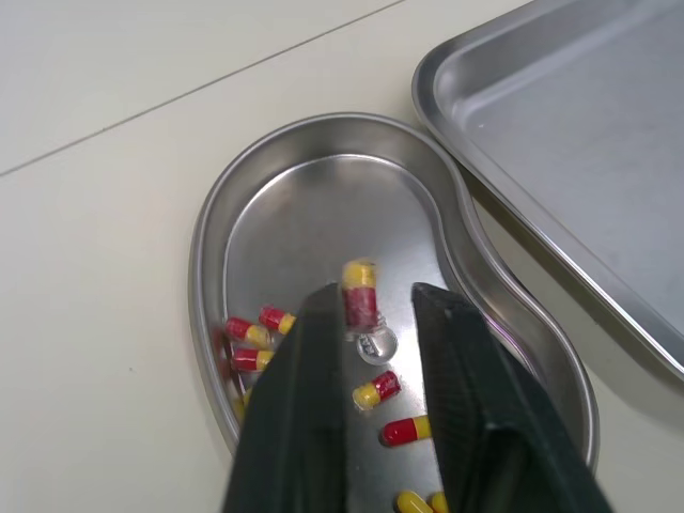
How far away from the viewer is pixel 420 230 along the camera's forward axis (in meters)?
0.171

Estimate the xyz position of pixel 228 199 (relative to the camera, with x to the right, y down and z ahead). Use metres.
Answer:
(-0.045, -0.024, 0.165)

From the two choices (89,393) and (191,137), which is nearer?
(89,393)

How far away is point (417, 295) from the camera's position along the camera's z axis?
9.7 cm

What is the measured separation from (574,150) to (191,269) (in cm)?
18.1

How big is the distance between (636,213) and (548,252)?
6.2cm

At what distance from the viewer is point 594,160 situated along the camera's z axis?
197 mm

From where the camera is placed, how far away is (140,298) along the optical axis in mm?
163

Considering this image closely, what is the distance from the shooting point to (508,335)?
0.485ft

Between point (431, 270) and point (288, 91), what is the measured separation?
0.127 meters

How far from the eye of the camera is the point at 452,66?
197 millimetres

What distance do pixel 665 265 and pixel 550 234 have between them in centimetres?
5.8

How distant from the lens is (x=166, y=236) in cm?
17.8

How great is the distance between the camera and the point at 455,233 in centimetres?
16.4

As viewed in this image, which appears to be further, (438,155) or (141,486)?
(438,155)

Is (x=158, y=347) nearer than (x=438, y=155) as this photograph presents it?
Yes

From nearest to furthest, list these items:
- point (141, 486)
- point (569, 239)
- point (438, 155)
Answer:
point (141, 486)
point (569, 239)
point (438, 155)

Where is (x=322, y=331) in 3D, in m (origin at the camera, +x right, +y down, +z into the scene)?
(-0.004, 0.013, 0.076)

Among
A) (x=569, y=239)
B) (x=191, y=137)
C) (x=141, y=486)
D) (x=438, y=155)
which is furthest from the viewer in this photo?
(x=191, y=137)

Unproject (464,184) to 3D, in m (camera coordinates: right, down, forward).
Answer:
(0.049, -0.030, 0.169)

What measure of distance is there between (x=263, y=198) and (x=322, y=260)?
3.8cm

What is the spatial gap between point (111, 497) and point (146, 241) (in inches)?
3.73

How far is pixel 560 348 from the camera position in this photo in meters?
0.134
